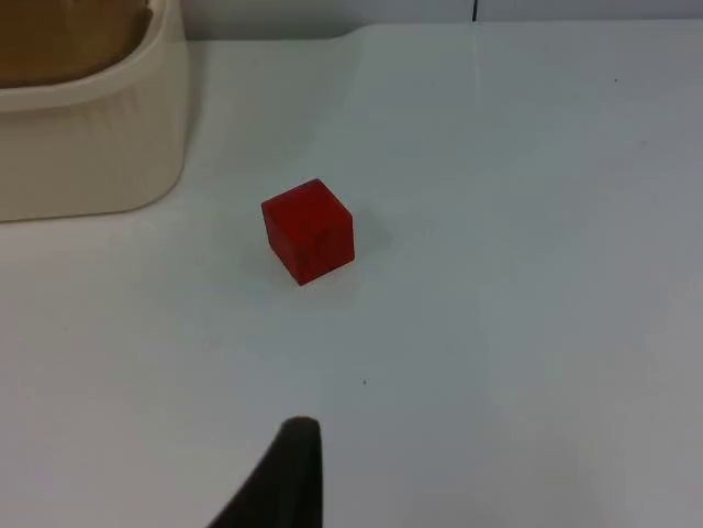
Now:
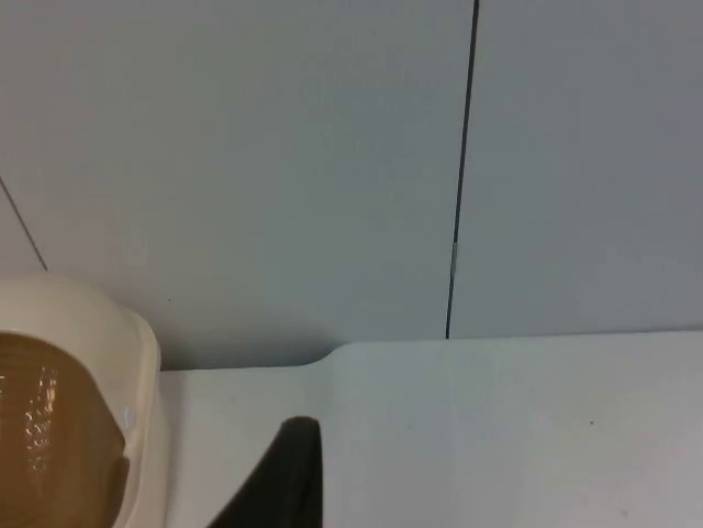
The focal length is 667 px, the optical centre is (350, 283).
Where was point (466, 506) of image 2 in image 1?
[479, 131]
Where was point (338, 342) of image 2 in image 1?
[359, 17]
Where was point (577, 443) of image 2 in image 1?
[597, 92]
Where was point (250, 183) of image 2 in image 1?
out of view
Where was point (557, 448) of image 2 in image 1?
[576, 95]
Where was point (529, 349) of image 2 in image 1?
[556, 28]
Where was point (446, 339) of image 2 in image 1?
[473, 22]
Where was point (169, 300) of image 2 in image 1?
out of view
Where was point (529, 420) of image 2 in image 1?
[550, 76]
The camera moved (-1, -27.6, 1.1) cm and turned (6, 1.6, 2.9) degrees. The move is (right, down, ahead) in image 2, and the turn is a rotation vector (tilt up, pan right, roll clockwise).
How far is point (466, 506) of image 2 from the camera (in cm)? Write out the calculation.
Match in image 1: (479, 131)
Lens distortion: small
Corrected for the turn = (479, 131) rotated by (-6, -1.6, -2.9) degrees = (452, 198)
Disparity in y = 198 − 506 = -308 px
Pixels from centre = 198 − 283 = -85 px
Depth = (focal length × move down − pixels from centre × move ahead) / disparity = (667 × (-27.6) − (-85) × 1.1) / (-308) = (-18409.2 − (-93.5)) / (-308) = -18315.7 / (-308) = 59.5 cm
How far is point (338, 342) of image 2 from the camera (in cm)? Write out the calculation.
Match in image 1: (359, 17)
Lens distortion: small
Corrected for the turn = (359, 17) rotated by (-6, -1.6, -2.9) degrees = (329, 95)
Disparity in y = 95 − 342 = -247 px
Pixels from centre = 95 − 283 = -188 px
Depth = (focal length × move down − pixels from centre × move ahead) / disparity = (667 × (-27.6) − (-188) × 1.1) / (-247) = (-18409.2 − (-206.8)) / (-247) = -18202.4 / (-247) = 73.7 cm
